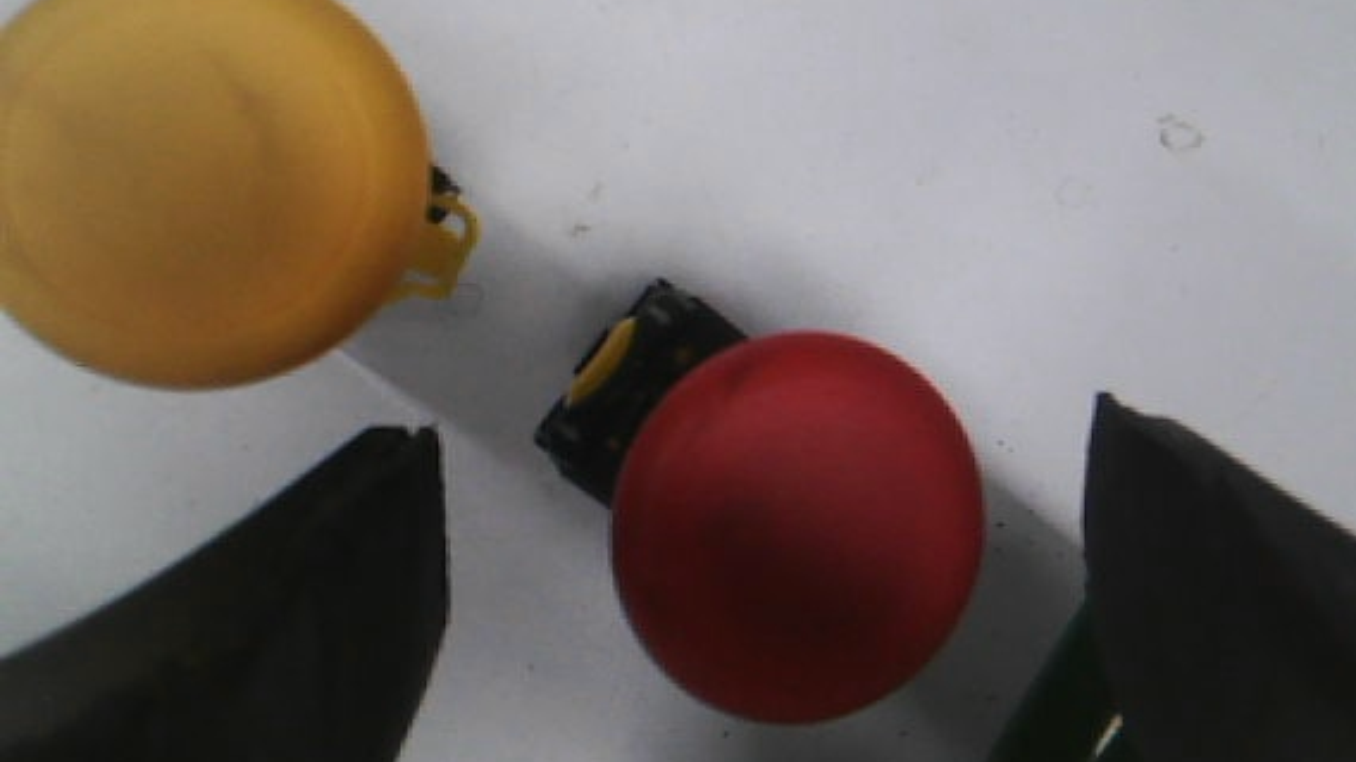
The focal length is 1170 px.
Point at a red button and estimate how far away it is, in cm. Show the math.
Pixel: (801, 513)
Opposite edges: (798, 334), (798, 720)
Span in pixels = 720 - 334 = 386 px
Physical span ≈ 3.8 cm
Distance = focal length × physical span / span in pixels = 1170 × 3.8 / 386 = 11.5 cm
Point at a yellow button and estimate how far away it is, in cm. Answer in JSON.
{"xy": [215, 148], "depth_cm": 10.3}
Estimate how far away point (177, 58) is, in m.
0.102
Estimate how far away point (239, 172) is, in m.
0.103
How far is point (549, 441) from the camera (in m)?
0.155
